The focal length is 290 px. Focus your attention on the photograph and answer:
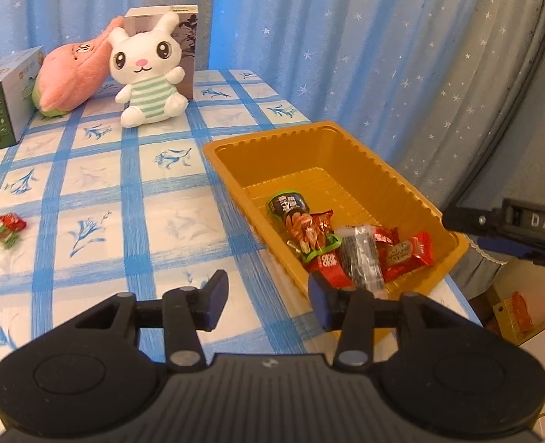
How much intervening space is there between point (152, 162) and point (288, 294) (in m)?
0.258

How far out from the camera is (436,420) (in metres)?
0.038

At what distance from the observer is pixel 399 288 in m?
0.298

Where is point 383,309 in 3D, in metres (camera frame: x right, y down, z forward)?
(0.039, 0.031, 0.092)

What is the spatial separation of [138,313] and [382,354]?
0.246 meters

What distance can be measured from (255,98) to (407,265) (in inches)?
17.87

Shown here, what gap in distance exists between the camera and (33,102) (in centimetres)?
39.2

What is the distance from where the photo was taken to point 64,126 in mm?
401

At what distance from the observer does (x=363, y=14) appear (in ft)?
1.862

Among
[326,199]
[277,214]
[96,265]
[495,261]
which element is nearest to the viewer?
[96,265]

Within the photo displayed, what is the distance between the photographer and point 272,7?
58.1 centimetres

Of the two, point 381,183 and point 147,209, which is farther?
point 381,183

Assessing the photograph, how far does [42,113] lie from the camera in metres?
0.408

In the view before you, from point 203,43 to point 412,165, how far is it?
943 millimetres

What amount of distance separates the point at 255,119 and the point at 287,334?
383 mm

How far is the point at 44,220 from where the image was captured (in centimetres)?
27.4

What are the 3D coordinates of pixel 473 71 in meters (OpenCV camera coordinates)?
(0.748, -0.540, 0.755)

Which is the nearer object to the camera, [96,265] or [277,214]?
[96,265]

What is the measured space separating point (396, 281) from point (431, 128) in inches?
36.43

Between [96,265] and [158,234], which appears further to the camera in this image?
[158,234]

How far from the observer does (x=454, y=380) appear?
4.7 centimetres

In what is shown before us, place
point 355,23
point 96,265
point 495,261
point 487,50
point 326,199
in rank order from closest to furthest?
point 96,265 < point 326,199 < point 355,23 < point 487,50 < point 495,261

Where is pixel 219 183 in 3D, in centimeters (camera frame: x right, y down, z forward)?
(-7.0, -5.0, 37.3)
